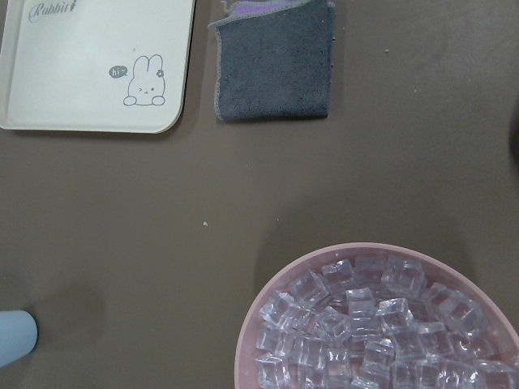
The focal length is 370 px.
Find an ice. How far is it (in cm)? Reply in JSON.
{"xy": [272, 368], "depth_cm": 30.7}
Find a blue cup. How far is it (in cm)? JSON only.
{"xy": [19, 330], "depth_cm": 45.4}
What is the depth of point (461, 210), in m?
0.333
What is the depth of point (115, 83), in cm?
47.3
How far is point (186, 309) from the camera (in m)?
0.414
